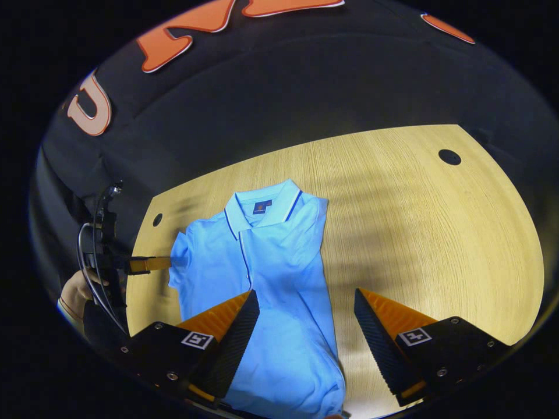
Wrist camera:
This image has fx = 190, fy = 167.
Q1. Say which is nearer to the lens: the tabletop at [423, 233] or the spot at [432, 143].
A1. The tabletop at [423, 233]

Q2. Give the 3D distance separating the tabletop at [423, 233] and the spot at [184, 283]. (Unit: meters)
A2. 0.470 meters

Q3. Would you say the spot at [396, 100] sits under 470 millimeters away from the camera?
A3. Yes

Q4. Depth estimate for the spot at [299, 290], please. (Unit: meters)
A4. 0.245 meters

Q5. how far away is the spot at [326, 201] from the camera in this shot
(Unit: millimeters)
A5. 314 millimeters

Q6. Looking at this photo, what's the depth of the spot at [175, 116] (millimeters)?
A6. 318 millimeters

